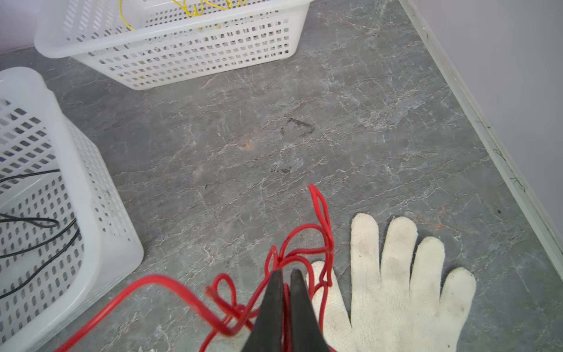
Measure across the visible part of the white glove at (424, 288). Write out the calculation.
Physical size: about 14.2 cm
Edge pixels: (332, 281), (474, 293)
Size in pixels = sqrt((474 - 332)^2 + (293 - 281)^2) = 143 px
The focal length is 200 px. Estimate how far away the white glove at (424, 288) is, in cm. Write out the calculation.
Distance = focal length * physical size / size in pixels = 200 * 14.2 / 143 = 19.9 cm
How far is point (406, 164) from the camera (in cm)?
25.7
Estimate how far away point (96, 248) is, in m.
0.144
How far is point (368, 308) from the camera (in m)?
0.203
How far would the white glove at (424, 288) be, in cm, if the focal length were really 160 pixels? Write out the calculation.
Distance = focal length * physical size / size in pixels = 160 * 14.2 / 143 = 15.9 cm
